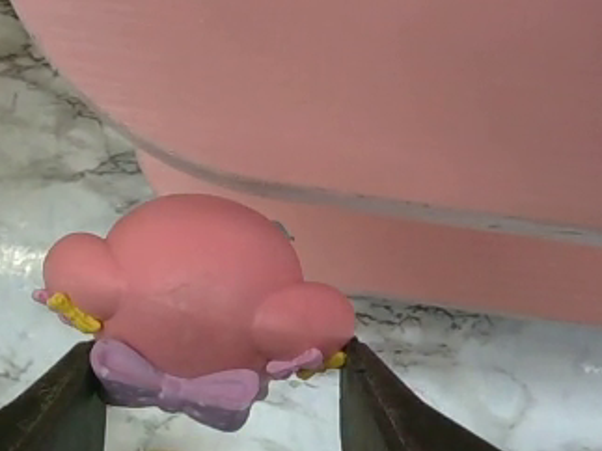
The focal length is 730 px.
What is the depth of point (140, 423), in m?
0.35
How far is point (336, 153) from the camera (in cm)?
16.6
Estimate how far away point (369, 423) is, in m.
0.10
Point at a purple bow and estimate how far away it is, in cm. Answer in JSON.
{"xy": [218, 399], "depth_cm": 13.0}
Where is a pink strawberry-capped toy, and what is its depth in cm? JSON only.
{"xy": [194, 297], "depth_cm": 12.7}
